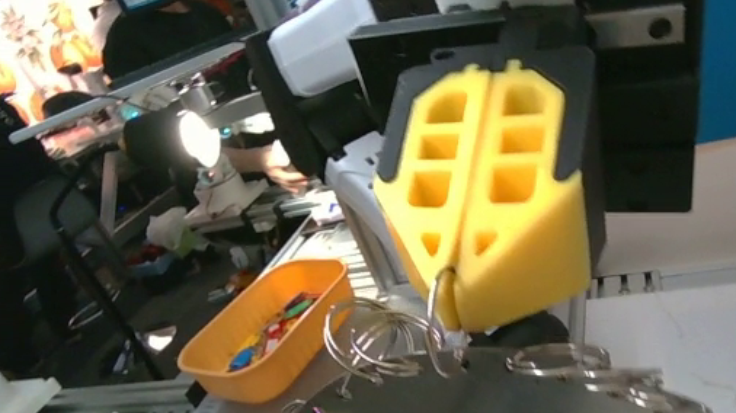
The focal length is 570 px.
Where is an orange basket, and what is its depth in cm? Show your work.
Position in the image: (204, 358)
Endpoints: (211, 392), (341, 261)
Apparent span = √((341 − 211)² + (392 − 261)²) = 185 px
Actual span ≈ 24.6 cm
Distance from the camera = focal length × actual span ÷ apparent span = 570 × 24.6 ÷ 185 = 75.8 cm
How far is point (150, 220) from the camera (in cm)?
325.2
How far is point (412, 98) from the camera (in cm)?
14.8
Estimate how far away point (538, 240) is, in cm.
12.3
